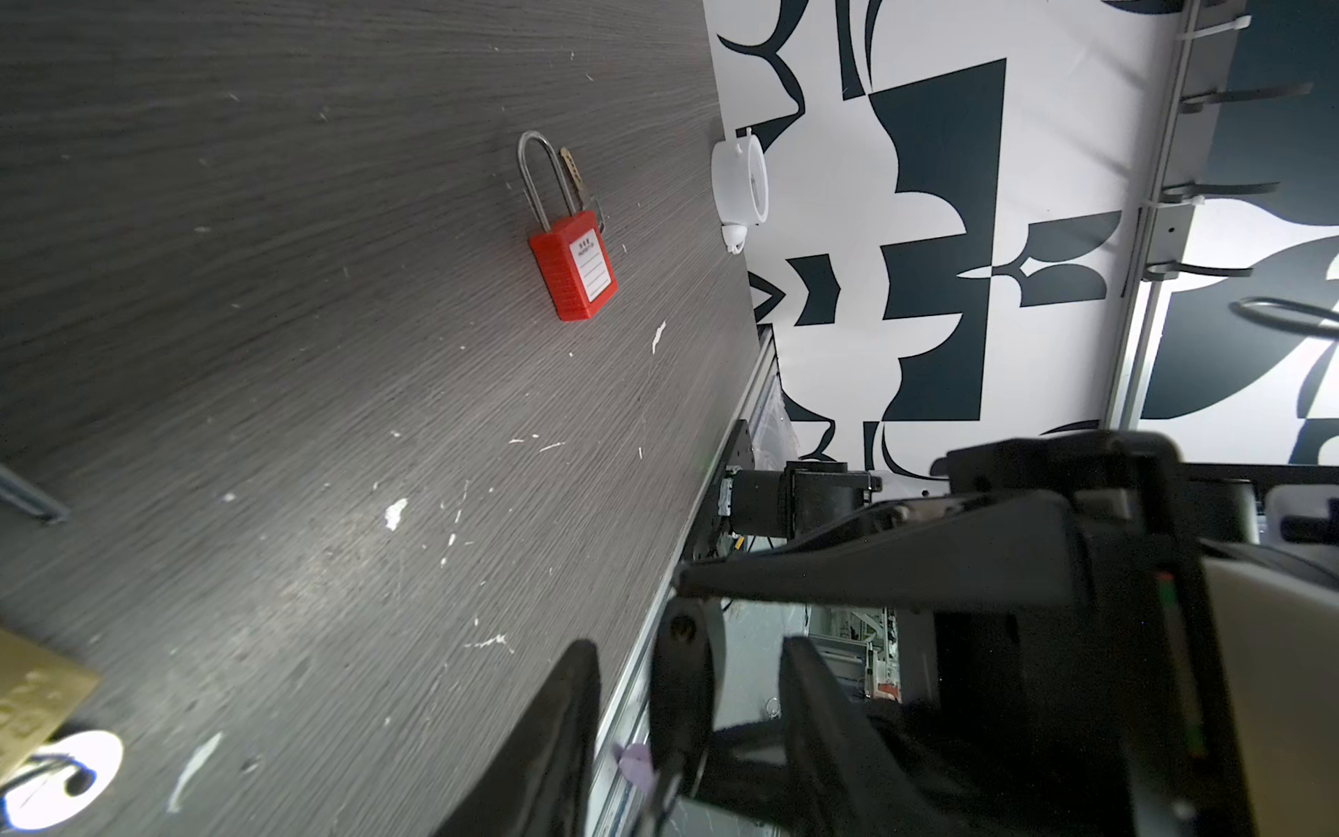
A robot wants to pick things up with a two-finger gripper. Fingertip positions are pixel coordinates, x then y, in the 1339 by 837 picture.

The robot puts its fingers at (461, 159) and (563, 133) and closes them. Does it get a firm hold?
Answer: No

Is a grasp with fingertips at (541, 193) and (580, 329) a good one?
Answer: Yes

